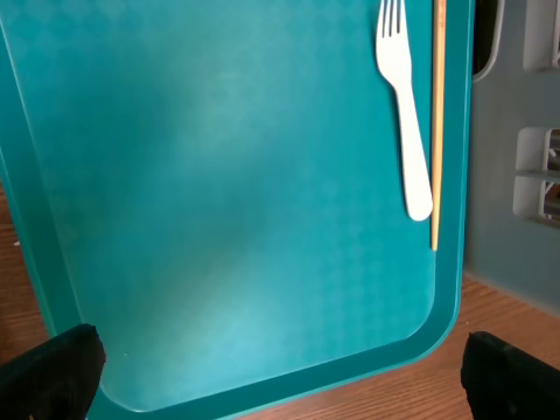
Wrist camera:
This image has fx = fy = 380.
- pixel (443, 187) distance from viewpoint (mm): 295
- depth to pixel (144, 399) (mm): 275
- depth at pixel (218, 177) (mm): 250
- pixel (445, 149) range from camera (mm): 287
- pixel (492, 121) z-depth (mm): 262
- sensor-to-pixel (453, 233) distance (mm): 302
